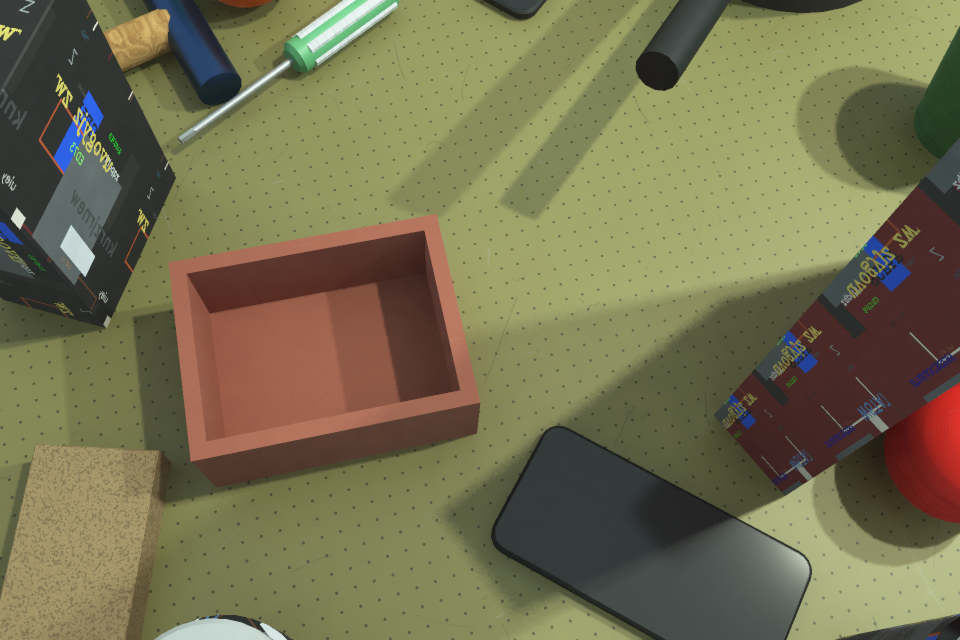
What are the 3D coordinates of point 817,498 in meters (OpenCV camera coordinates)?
(0.174, 0.092, 0.496)

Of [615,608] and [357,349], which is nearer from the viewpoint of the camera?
[615,608]

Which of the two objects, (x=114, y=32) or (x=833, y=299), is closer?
(x=833, y=299)

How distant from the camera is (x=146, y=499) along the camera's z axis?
460mm

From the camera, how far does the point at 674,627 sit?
1.513 ft

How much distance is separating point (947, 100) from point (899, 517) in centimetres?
23.3

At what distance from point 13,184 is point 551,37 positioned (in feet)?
1.098

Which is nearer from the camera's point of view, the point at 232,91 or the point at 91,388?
the point at 91,388

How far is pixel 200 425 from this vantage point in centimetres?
44.5

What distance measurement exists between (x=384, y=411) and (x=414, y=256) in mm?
99

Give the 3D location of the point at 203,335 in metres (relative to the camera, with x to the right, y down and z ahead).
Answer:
(-0.140, 0.008, 0.488)

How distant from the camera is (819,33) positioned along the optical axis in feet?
2.000

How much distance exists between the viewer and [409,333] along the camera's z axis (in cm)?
52.0

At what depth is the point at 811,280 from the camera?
543 mm

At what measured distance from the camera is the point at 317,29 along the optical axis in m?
0.572

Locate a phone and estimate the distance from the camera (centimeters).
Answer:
(647, 547), 47.5 centimeters

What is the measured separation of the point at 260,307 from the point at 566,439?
17.9 centimetres

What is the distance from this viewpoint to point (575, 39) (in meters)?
0.602
